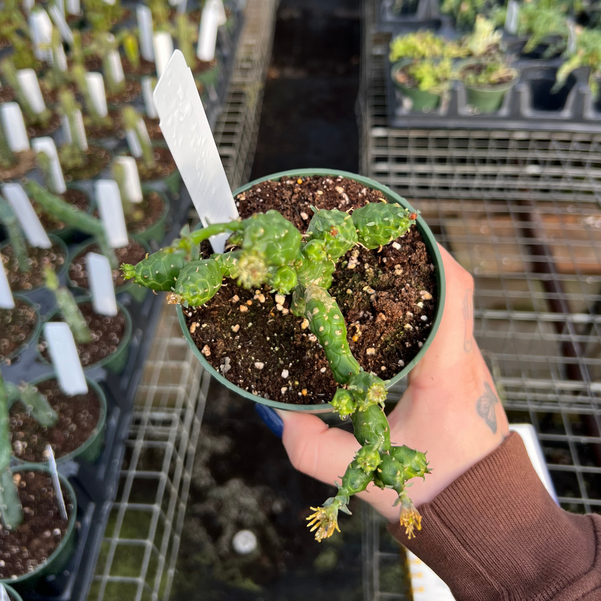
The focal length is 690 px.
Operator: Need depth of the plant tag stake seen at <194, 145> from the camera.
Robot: 10.8 inches
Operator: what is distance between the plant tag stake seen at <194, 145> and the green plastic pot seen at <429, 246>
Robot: 4.7 inches
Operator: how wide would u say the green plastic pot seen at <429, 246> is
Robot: 4.4 inches
